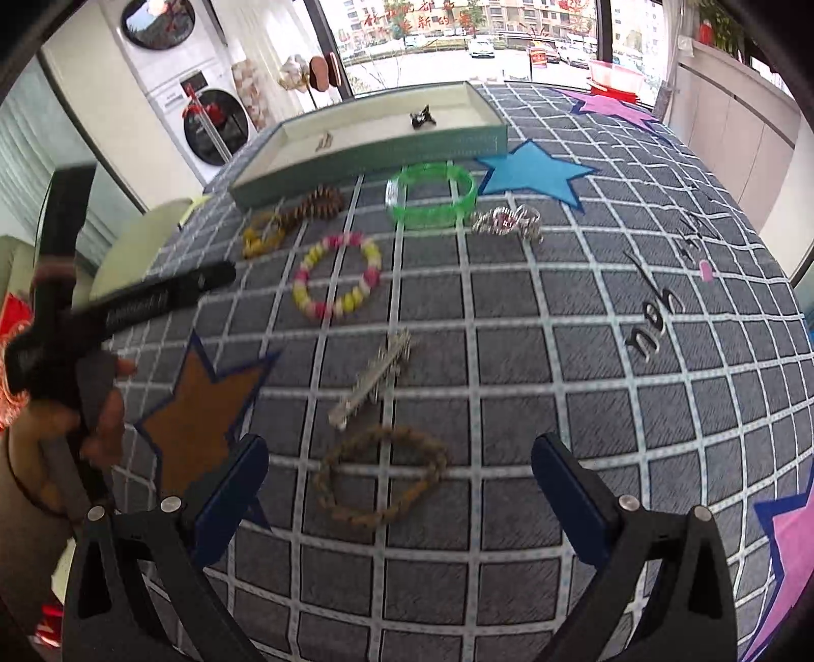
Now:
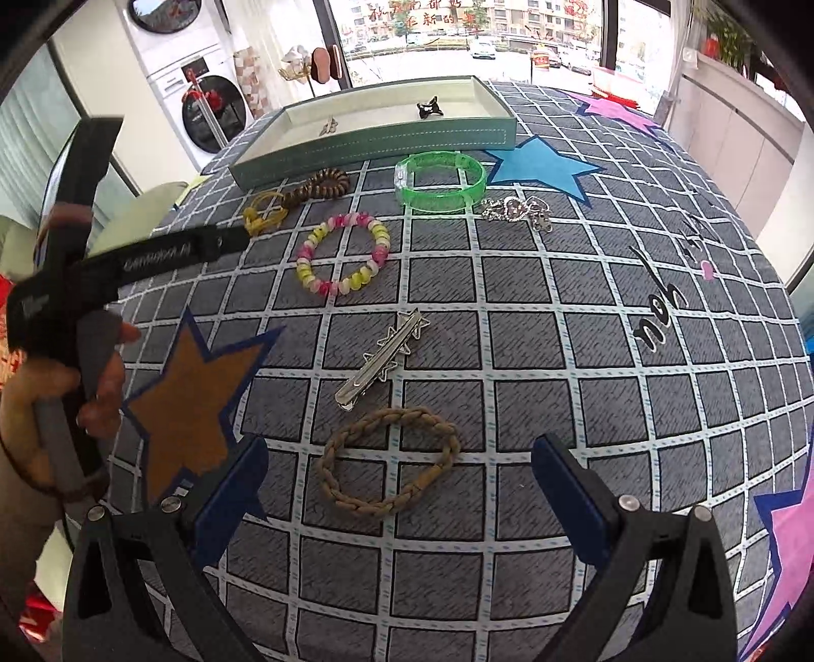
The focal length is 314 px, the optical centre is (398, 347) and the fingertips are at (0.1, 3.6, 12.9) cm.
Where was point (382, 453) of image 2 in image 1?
[374, 469]
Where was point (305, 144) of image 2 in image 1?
[300, 163]
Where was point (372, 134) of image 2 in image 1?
[365, 149]
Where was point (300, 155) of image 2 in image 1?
[296, 173]
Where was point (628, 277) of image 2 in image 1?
[621, 284]
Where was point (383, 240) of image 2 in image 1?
[374, 260]
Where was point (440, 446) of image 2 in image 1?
[427, 462]
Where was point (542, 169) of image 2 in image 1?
[534, 175]
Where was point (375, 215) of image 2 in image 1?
[369, 233]
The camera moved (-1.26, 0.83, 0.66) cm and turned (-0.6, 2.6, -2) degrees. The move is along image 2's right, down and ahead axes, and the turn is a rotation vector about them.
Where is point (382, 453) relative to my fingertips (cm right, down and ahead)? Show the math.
In image 1: (374, 469)
Lens distortion: small
With the camera's turn undone = (374, 469) rotated by (0.6, -2.6, 2) degrees = (356, 465)
Disparity in x = 356 - 382 = -26 px
Pixels from centre = 356 - 398 = -42 px
Depth = (focal length * move right - pixels from centre * move ahead) / disparity = (314 * (-1.26) - (-42) * 0.66) / (-26) = (-395.64 - (-27.72)) / (-26) = -367.92 / (-26) = 14.2 cm
Right of the camera ~ -0.7 cm
Down from the camera ~ 5.0 cm
From the fingertips = (right, down, depth) - fingertips = (-0.7, 5.0, 14.2) - (0.1, 3.6, 12.9) = (-0.8, 1.4, 1.3) cm
Would closing now pinch that exact spot? maybe
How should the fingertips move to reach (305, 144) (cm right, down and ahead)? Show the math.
In image 1: (300, 163)
Lens distortion: too large to triangulate
Depth ~ 23.7 cm
Right of the camera ~ -8.6 cm
Down from the camera ~ -18.9 cm
From the fingertips = (right, down, depth) - fingertips = (-8.6, -18.9, 23.7) - (0.1, 3.6, 12.9) = (-8.7, -22.5, 10.8) cm
Would closing now pinch that exact spot? no
